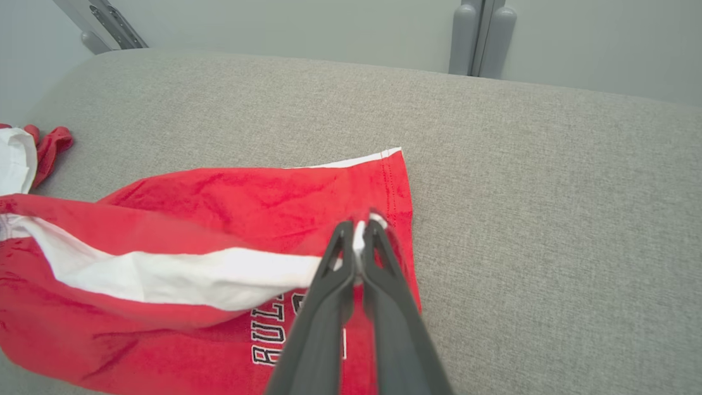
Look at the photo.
Of the spot at pixel x=93, y=169 and the pale wall located at x=295, y=16, the camera is closer to the spot at pixel x=93, y=169.
Of the spot at pixel x=564, y=247 and the spot at pixel x=171, y=0, the camera is closer to the spot at pixel x=564, y=247.
Of the spot at pixel x=230, y=335 and the spot at pixel x=192, y=152, the camera is closer to the spot at pixel x=230, y=335.
